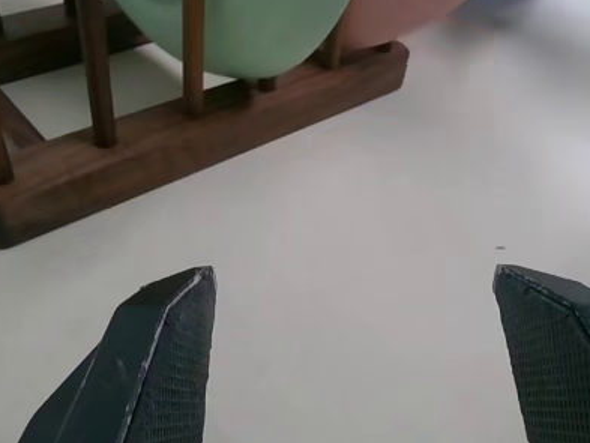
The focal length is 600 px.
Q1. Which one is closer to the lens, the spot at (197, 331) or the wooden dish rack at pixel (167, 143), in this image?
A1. The spot at (197, 331)

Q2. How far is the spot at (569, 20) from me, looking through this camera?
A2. 40.6 cm

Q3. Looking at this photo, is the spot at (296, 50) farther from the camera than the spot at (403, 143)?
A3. No

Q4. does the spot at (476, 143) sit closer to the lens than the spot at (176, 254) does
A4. No

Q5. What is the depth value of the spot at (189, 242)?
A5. 21.8 cm

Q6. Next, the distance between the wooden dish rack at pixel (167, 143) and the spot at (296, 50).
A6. 5.9 cm

